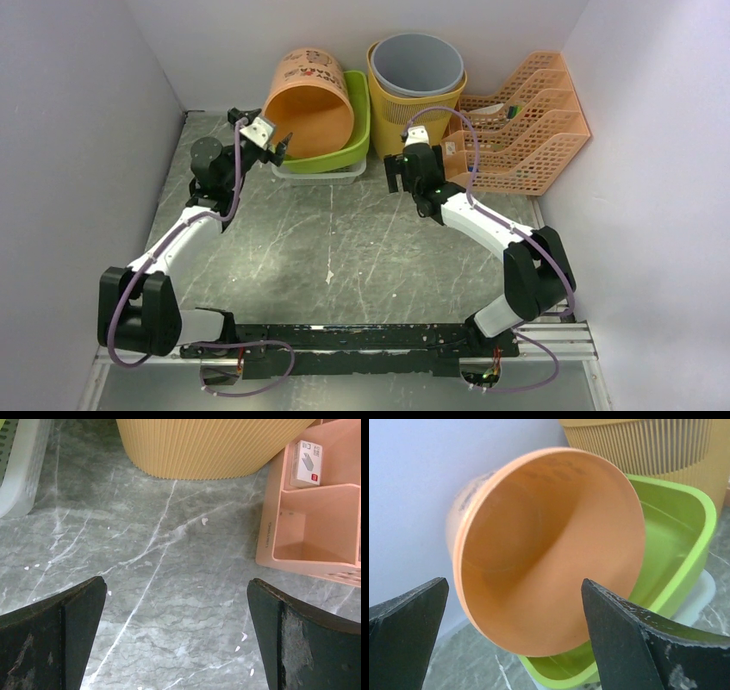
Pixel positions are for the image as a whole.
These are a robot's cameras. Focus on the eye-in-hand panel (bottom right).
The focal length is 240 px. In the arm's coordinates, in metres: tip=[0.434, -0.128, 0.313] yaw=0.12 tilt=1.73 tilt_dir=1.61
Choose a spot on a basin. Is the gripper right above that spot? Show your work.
Basin: pixel (679, 532)
Spot straight below the gripper: (580, 676)
Offset right in the picture ≈ 0.155 m
Offset up in the picture ≈ 0.152 m
Picture right, in the arm's axes = (cos(yaw), sin(yaw)) = (cos(0.12), sin(0.12)) = (0.993, 0.120)
Picture up, in the arm's axes = (-sin(yaw), cos(yaw)) = (-0.120, 0.993)
Move = offset right × picture right + offset up × picture up = 0.155 × (0.993, 0.120) + 0.152 × (-0.120, 0.993) = (0.136, 0.170) m
New position = tip + move = (0.434, -0.128) + (0.136, 0.170) = (0.570, 0.042) m
Length of the move = √(0.136² + 0.170²) = 0.218 m
Lined up (within 0.02 m)? 0.218 ≥ 0.02, so no
